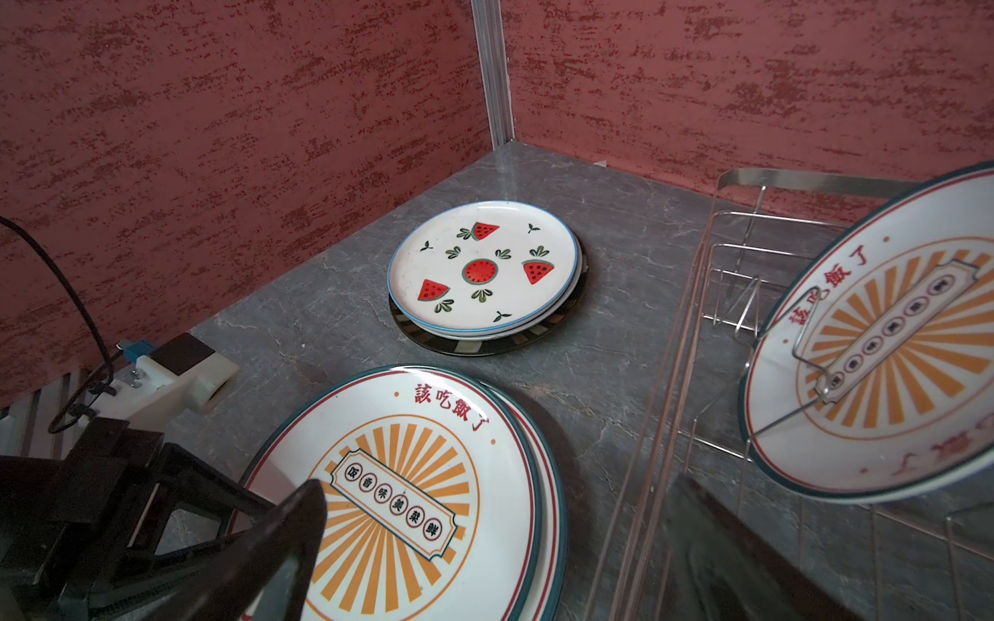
The straight-line distance between the gripper tips and the dark striped plate at (467, 348) is 23.1 centimetres.
From the fingertips, the distance to the dish rack at (672, 376) comes to 25.0 centimetres.
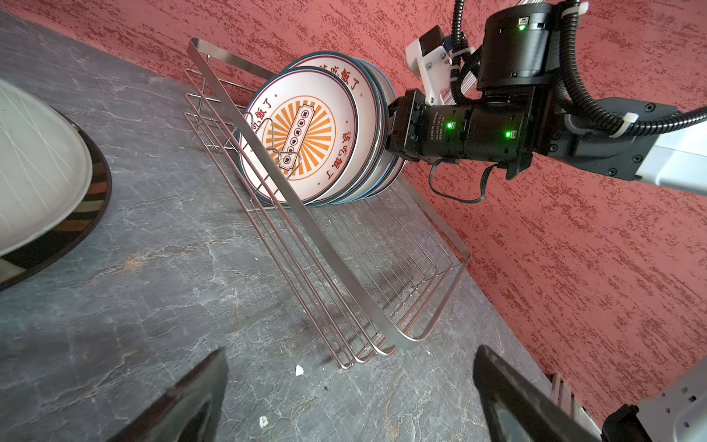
The straight-line distance between the gripper tips and the orange sunburst plate at (302, 133) is 29.8 centimetres.
From the fingertips, the distance to the dark-rimmed plate at (87, 209) comes to 23.3 centimetres.
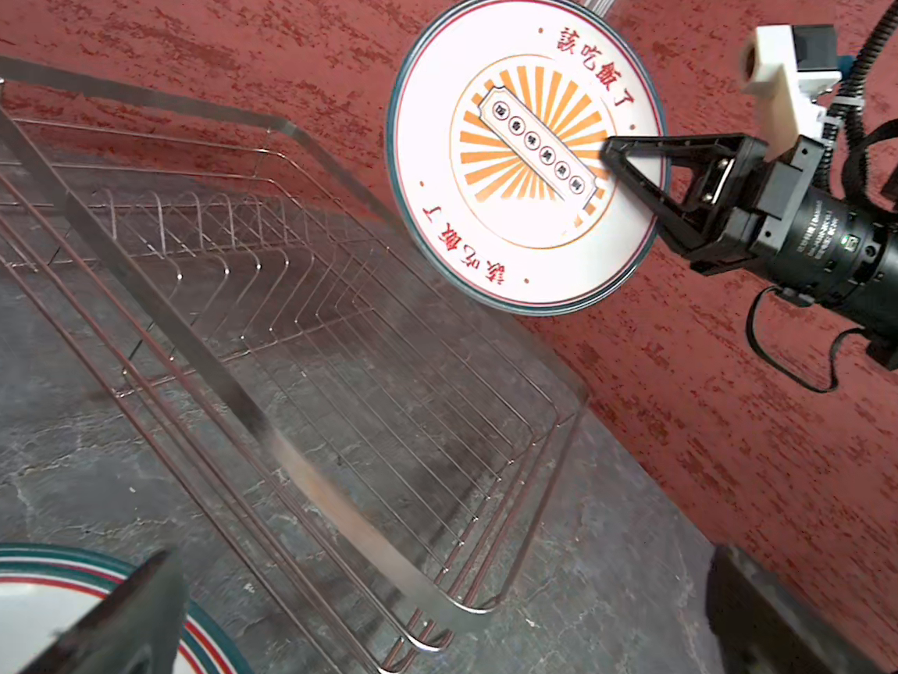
The straight-line distance between the gripper tips and the dish rack at (271, 312) is 42.1 centimetres.
From the fingertips, the distance to the sunburst plate at (513, 158) comes to 25.5 centimetres.
